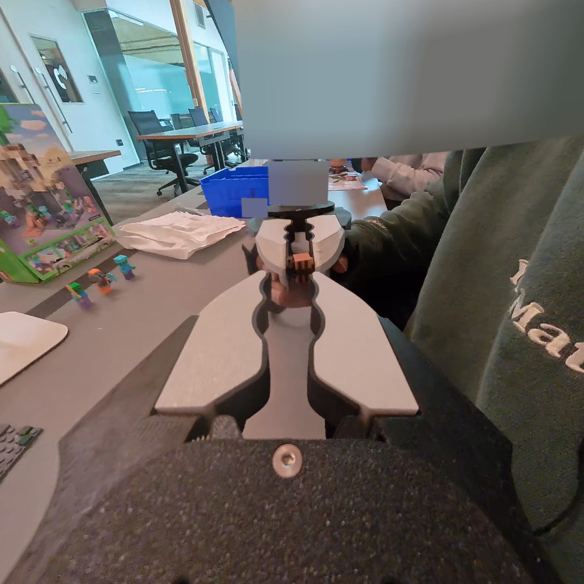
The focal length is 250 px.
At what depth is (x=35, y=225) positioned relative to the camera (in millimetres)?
441

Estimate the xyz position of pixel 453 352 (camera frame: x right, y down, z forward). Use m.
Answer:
(0.130, 0.048, 0.196)

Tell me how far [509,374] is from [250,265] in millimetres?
196

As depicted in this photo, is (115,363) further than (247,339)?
Yes

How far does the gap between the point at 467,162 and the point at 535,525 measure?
30.2cm

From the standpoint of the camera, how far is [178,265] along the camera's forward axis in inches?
19.13

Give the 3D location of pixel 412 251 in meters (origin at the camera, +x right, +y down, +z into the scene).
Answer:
(0.176, -0.060, 0.358)

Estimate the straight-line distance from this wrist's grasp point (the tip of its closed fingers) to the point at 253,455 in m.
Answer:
0.103

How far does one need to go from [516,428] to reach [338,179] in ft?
3.371

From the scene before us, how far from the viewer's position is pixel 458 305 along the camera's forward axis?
20.5 cm

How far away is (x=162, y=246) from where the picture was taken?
517 mm

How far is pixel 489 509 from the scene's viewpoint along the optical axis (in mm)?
47

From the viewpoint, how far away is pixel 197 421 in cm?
6.0

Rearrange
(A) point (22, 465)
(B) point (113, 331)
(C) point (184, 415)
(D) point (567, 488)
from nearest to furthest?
(C) point (184, 415) → (D) point (567, 488) → (A) point (22, 465) → (B) point (113, 331)

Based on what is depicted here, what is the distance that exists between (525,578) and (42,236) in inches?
26.09

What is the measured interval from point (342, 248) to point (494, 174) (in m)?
0.155

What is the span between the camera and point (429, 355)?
0.719 ft

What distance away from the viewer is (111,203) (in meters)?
3.381

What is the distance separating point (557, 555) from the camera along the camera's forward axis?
105mm

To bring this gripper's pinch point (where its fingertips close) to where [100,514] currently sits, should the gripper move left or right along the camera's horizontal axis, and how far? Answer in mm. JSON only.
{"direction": "left", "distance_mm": 31}

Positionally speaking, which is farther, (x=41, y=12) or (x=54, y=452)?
(x=41, y=12)

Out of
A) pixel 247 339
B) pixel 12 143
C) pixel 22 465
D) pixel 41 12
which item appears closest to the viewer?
pixel 247 339

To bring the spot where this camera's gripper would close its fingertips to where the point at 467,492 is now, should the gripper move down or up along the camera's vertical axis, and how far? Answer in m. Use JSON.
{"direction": "down", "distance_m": 0.049}

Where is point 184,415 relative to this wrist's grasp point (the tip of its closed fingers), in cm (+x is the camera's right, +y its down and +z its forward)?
(-2.5, 4.0, -8.3)

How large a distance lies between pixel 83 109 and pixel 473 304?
644.8cm

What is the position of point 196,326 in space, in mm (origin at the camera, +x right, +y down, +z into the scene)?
(-34, 12, 88)

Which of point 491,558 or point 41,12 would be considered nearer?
point 491,558
